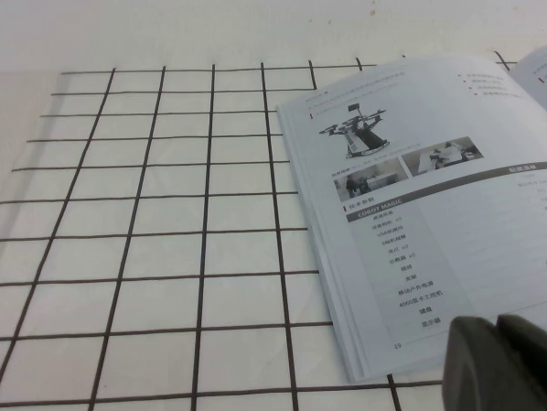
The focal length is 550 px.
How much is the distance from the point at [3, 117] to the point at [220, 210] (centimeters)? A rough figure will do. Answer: 24 cm.
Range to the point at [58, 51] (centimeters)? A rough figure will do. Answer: 56 cm.
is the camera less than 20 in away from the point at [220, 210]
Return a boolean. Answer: True
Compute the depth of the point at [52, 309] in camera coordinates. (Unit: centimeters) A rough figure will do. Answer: 33 cm.
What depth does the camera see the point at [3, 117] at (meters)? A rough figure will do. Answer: 0.50 m.
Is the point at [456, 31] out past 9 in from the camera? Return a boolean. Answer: True
